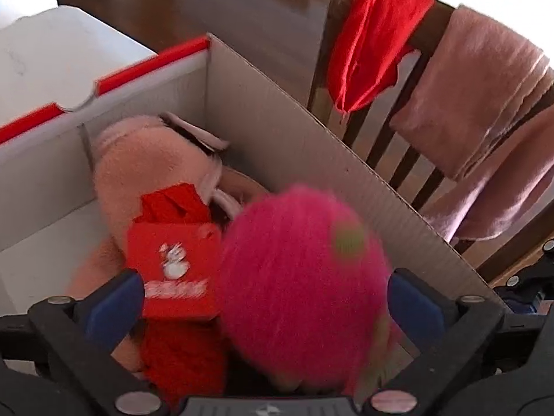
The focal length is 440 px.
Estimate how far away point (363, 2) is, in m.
0.54
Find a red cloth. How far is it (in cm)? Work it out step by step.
Position in the image: (370, 39)
Endpoints: (338, 31), (400, 61)
Apparent size = √((400 − 338)² + (61 − 31)²) = 69 px
True size ≈ 9.4 cm
Depth = focal length × true size ÷ apparent size = 440 × 9.4 ÷ 69 = 59.9 cm
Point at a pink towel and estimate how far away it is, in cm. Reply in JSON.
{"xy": [486, 108], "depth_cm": 51.8}
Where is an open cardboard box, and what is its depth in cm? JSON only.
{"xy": [67, 114], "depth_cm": 24.0}
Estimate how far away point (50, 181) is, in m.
0.27
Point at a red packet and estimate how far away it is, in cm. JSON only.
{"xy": [174, 266], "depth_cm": 20.1}
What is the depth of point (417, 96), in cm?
56.9
